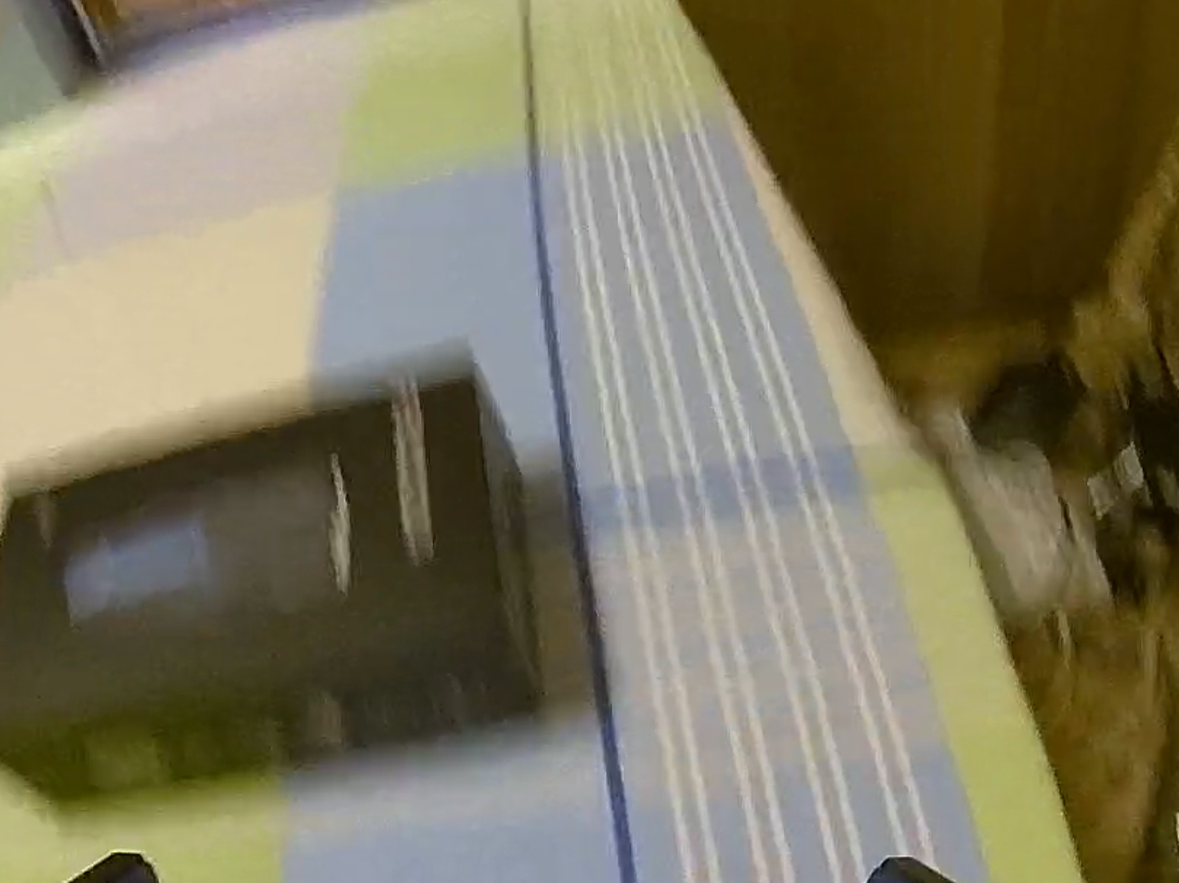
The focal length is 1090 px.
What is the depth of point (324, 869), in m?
0.233
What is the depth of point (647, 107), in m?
0.375
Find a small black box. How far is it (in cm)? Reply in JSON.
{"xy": [314, 586], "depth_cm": 22.3}
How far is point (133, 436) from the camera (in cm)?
32.8
